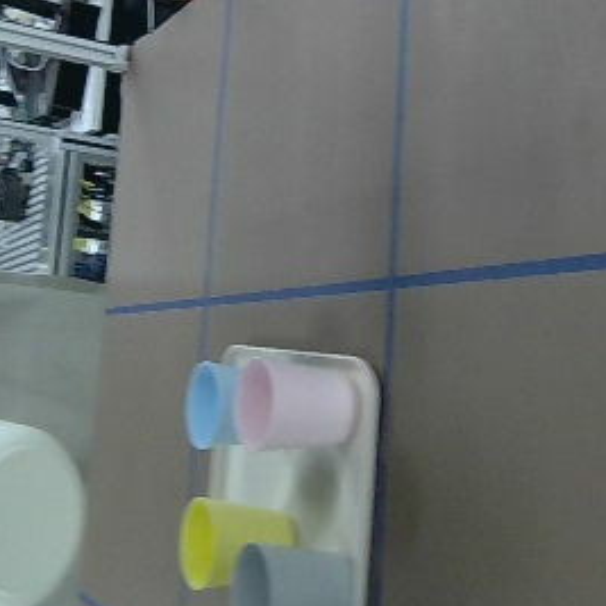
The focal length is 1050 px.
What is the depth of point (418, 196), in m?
0.83
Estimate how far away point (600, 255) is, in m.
0.64
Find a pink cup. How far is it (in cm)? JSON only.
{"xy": [291, 407], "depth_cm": 81.9}
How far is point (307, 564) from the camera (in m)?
0.81
